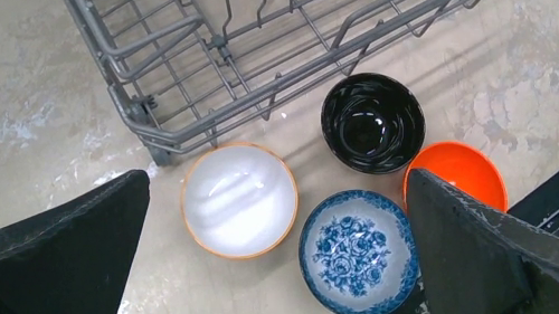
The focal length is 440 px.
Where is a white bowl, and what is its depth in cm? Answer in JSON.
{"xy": [239, 197], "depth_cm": 45.7}
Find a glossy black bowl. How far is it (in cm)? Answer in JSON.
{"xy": [370, 119], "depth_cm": 50.3}
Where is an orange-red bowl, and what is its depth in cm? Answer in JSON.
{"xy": [455, 162], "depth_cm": 47.7}
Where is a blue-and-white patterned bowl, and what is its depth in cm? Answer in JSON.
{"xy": [358, 253], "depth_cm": 45.8}
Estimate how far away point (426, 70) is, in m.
0.558
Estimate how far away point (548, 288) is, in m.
0.066
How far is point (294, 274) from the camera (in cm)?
45.2
